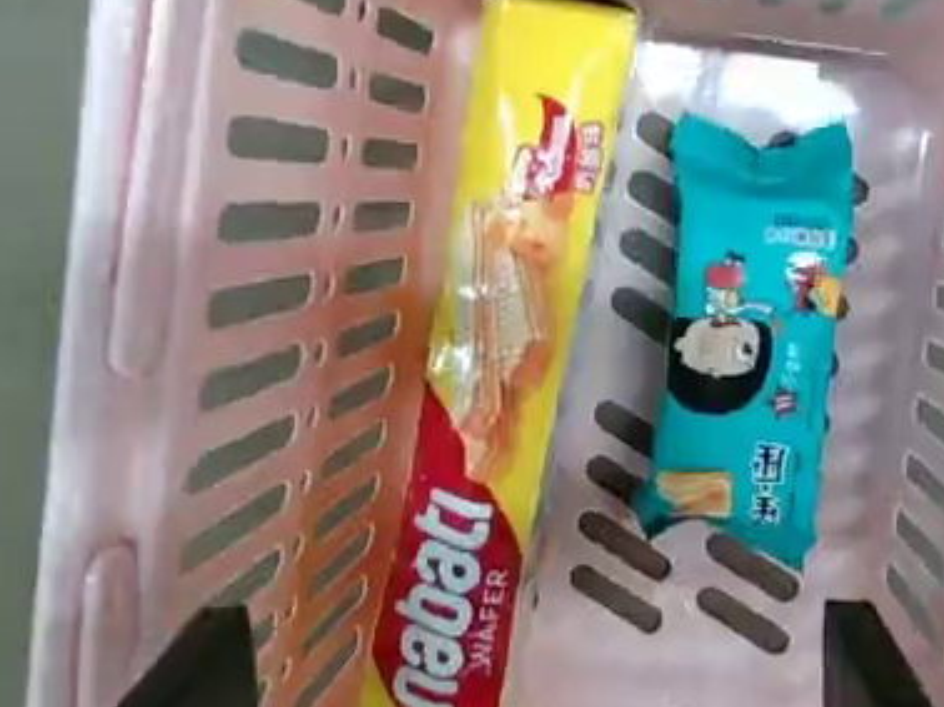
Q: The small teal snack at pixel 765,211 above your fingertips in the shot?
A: Yes.
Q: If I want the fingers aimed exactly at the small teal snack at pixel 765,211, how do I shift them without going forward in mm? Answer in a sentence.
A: The in-plane displacement between the gripper axis and the small teal snack at pixel 765,211 amounts to 53 mm right and 58 mm up.
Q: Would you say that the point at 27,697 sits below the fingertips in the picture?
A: Yes.
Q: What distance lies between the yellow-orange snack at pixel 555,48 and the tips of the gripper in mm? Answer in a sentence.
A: The gap between the jaw tips and the yellow-orange snack at pixel 555,48 is about 113 mm.
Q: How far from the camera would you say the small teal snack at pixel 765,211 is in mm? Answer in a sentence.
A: Along the camera's viewing axis, the small teal snack at pixel 765,211 is 266 mm out.
